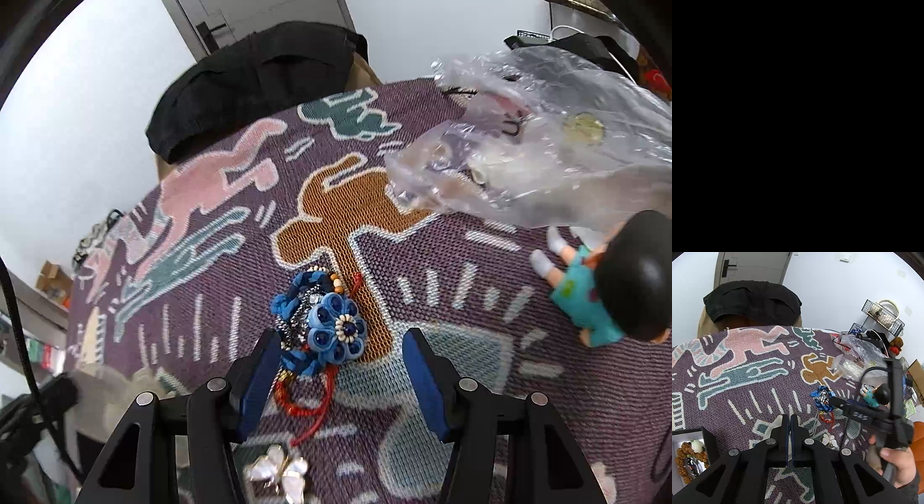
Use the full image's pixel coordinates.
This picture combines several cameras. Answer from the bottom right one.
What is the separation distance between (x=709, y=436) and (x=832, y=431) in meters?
0.229

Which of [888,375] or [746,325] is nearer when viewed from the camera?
[888,375]

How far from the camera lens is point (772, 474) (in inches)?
5.53

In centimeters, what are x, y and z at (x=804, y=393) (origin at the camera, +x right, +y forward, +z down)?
(1.4, 26.9, 3.5)

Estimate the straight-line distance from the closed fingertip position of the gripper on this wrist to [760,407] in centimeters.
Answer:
10.6

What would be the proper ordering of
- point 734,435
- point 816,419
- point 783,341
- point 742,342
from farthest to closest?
1. point 783,341
2. point 742,342
3. point 816,419
4. point 734,435

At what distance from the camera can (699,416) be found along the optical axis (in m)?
0.155

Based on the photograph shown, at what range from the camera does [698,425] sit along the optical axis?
14.5 cm

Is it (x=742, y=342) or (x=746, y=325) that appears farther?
(x=746, y=325)

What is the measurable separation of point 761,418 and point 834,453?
164 mm

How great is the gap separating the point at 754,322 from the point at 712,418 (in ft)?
1.556

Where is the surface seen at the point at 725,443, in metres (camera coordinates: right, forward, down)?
(-0.118, 0.148, 0.106)

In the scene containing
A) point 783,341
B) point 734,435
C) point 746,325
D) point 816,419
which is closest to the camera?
point 734,435

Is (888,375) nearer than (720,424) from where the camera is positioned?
Yes

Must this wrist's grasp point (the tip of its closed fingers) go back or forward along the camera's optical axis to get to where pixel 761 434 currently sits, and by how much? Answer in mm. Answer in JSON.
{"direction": "forward", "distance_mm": 54}

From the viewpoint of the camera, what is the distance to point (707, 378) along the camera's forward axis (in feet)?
0.689

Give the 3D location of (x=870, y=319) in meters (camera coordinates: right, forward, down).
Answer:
(0.512, 0.650, -0.418)

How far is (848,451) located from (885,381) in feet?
1.201

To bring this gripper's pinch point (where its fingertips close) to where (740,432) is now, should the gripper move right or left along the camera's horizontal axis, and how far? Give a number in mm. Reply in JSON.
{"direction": "left", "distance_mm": 87}

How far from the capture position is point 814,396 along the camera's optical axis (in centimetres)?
26.7

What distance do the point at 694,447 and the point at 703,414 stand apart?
0.265ft

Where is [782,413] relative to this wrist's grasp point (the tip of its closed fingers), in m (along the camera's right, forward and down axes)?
(-0.020, 0.094, 0.023)

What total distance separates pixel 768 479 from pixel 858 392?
33.5 cm

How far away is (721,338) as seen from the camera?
0.270 meters

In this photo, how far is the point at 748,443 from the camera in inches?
6.45

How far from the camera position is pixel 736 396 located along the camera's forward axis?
0.211 m

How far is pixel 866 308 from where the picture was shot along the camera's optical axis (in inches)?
21.48
